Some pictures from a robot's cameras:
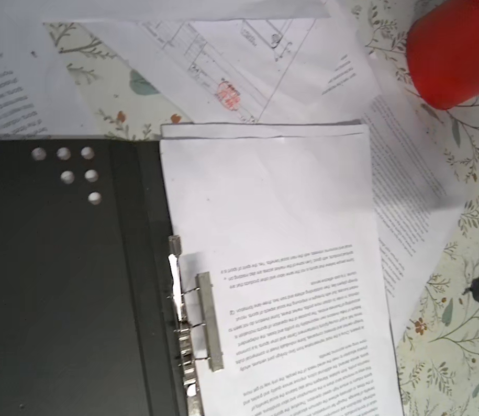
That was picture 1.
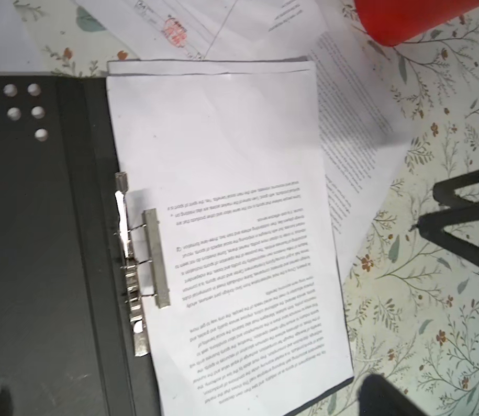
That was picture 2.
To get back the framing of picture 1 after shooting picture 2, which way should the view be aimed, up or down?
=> up
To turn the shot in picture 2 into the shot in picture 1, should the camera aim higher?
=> yes
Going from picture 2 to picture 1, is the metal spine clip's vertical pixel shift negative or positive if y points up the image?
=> negative
